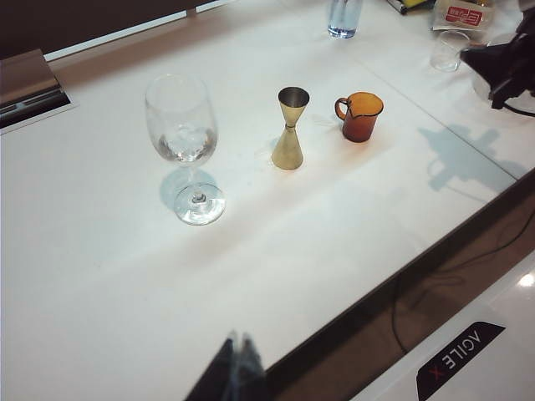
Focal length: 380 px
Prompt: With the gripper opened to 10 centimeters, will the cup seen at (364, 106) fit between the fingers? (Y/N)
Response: Y.

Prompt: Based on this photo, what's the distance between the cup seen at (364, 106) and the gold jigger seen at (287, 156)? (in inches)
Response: It's about 6.1 inches.

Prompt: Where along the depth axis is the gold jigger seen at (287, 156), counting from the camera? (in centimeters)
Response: 59.0 centimeters, roughly.

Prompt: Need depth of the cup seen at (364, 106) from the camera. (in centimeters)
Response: The camera is 61.7 centimeters from the cup seen at (364, 106).

